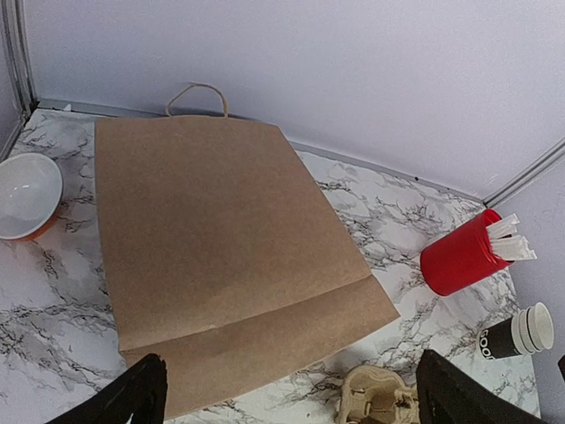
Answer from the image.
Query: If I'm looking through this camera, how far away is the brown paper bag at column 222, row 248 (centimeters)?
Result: 25.6 cm
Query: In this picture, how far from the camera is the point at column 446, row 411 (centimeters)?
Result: 7.1 cm
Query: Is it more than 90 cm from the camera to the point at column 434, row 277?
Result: no
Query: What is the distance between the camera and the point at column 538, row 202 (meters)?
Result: 0.650 m
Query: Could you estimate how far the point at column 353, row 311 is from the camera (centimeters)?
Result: 27.6 cm
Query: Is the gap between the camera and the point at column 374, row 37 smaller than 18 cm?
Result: no
